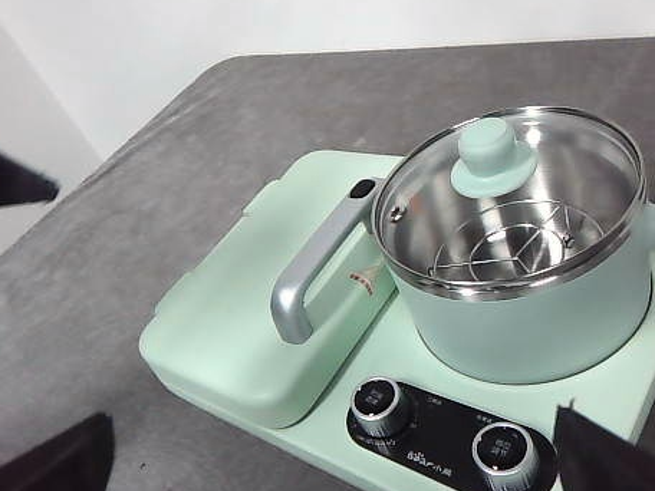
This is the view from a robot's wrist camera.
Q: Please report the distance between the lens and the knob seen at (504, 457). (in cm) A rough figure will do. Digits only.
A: 35
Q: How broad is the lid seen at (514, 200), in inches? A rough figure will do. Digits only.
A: 4
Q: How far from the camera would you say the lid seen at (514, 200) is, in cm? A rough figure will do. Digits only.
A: 37
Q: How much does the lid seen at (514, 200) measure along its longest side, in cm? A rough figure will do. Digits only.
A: 15
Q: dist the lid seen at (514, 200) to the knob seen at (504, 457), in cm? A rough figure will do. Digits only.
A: 14
